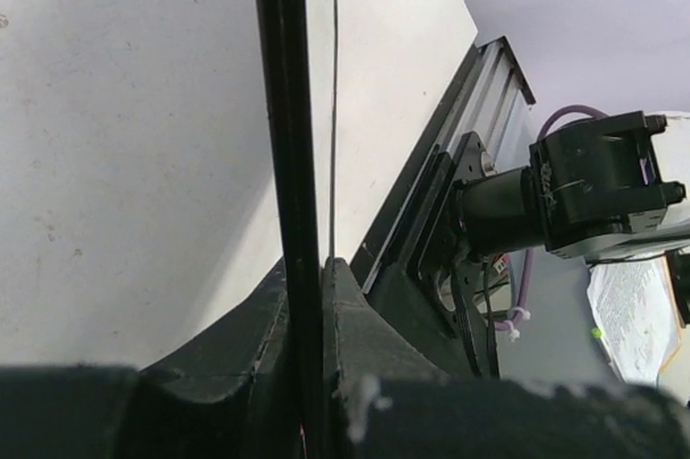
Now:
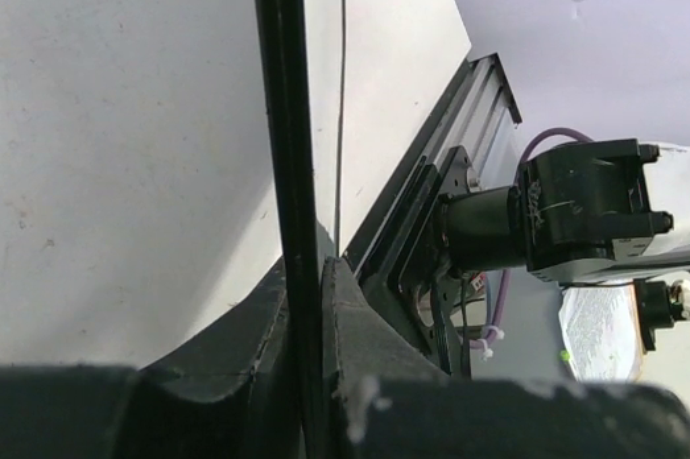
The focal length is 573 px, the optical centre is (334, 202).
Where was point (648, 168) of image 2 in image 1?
[656, 139]
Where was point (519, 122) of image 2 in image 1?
[532, 102]
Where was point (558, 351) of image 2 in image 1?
[589, 329]
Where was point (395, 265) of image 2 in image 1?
[413, 254]
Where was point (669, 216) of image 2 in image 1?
[681, 186]
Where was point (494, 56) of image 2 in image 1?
[502, 39]
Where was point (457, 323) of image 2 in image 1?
[480, 307]
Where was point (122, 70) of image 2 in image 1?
[132, 86]
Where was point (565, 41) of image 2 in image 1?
[572, 18]
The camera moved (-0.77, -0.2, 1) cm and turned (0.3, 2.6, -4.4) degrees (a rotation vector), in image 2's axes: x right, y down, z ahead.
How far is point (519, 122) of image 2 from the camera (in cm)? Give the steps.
Match in image 1: (532, 102)
Lens distortion: small
Without the rotation = (532, 102) rotated by (-0.3, -2.6, 4.4) degrees = (510, 121)
Disparity in x = 510 - 519 = -9 px, too small to triangulate
Estimated depth ≈ 70.7 cm
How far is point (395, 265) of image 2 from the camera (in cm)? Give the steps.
Match in image 1: (413, 254)
Lens distortion: small
Without the rotation = (413, 254) rotated by (-0.3, -2.6, 4.4) degrees = (382, 262)
Disparity in x = 382 - 395 = -13 px
Pixels from centre = 382 - 334 = 48 px
Depth = (focal length × move right - pixels from centre × move ahead) / disparity = (573 × (-0.77) - 48 × 1) / (-13) = (-441.21 - 48) / (-13) = -489.21 / (-13) = 37.6 cm
